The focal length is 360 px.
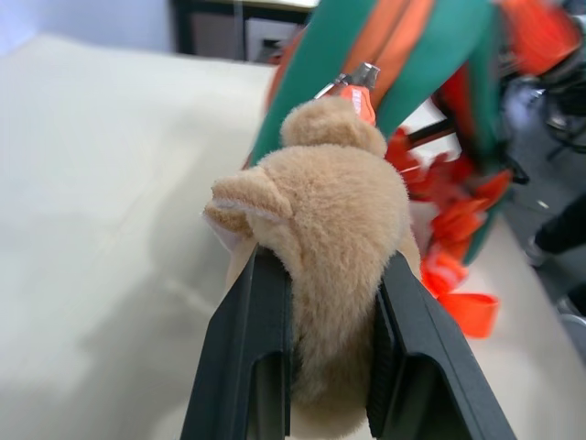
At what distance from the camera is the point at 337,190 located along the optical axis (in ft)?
0.24

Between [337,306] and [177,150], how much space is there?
41.4cm

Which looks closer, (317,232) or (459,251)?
(317,232)

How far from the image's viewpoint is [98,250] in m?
0.32

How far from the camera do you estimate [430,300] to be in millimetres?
65

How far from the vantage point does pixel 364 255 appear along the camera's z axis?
6.7 centimetres

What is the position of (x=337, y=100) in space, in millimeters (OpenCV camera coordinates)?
(13, -36, 108)

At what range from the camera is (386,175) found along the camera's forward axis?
0.264 ft

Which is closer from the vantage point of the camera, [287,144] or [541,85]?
[287,144]

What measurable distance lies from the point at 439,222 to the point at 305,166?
10.57 inches

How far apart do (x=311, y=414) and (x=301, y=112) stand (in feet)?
0.26

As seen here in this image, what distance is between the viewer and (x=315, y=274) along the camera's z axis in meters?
0.07

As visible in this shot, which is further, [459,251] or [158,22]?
[158,22]

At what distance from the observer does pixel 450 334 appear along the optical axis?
2.45 inches

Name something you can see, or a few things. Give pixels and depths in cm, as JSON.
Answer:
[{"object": "plush charm", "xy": [316, 266], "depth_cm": 6.7}]

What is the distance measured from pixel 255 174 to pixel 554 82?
0.28 meters

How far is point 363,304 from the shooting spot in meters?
0.07

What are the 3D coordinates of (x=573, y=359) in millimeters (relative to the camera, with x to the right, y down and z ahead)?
(227, 112, 288)
